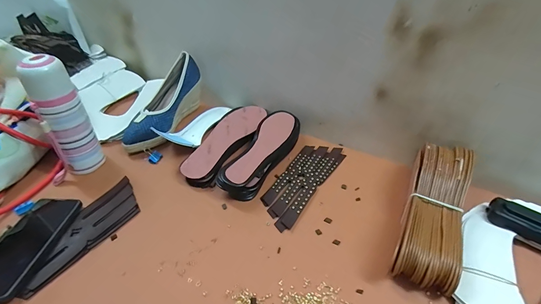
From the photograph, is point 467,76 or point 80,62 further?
point 80,62

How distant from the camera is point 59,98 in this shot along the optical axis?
0.459 m

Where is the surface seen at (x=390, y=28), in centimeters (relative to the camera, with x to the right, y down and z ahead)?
(19.3, -19.7, 47.4)

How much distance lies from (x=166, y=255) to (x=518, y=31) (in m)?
0.577

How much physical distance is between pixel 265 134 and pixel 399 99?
0.249 metres

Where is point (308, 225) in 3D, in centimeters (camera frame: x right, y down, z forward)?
(6.0, 11.7, 47.0)

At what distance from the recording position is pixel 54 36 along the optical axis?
717 mm

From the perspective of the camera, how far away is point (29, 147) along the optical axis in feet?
1.706

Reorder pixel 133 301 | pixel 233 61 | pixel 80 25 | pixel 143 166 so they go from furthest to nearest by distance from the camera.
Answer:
pixel 80 25 → pixel 233 61 → pixel 143 166 → pixel 133 301

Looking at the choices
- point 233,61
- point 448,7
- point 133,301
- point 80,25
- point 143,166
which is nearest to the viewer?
point 133,301

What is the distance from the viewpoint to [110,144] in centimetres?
60.4

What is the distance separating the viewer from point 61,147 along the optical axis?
0.492 meters

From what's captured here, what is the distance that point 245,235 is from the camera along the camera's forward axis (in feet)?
1.495

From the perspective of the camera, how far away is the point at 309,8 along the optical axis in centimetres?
53.7

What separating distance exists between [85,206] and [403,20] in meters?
0.582

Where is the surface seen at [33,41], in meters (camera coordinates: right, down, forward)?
(-0.565, -0.262, 0.705)

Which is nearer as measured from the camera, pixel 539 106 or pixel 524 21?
pixel 524 21

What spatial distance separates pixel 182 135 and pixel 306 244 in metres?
0.345

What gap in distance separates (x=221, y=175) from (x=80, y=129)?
0.825 ft

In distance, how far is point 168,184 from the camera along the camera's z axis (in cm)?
52.1

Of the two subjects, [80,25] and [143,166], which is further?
[80,25]

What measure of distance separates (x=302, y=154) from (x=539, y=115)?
1.221 ft

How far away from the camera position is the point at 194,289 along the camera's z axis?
39.0 cm
